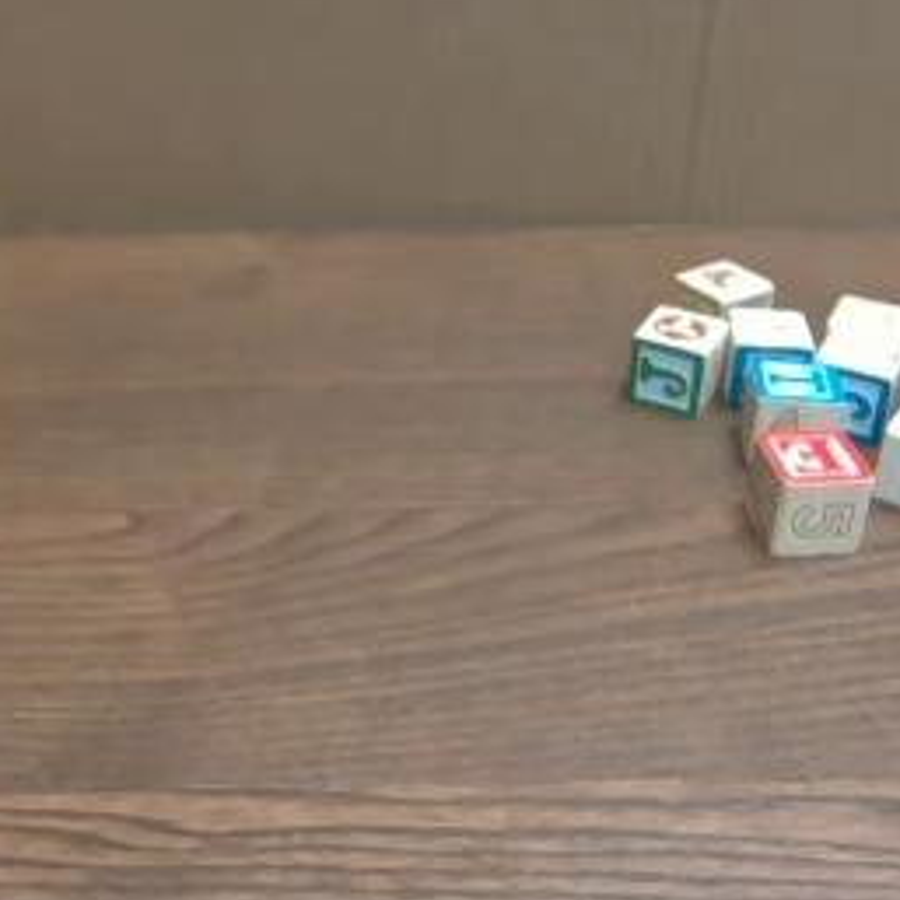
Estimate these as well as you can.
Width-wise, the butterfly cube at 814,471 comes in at 0.036m.
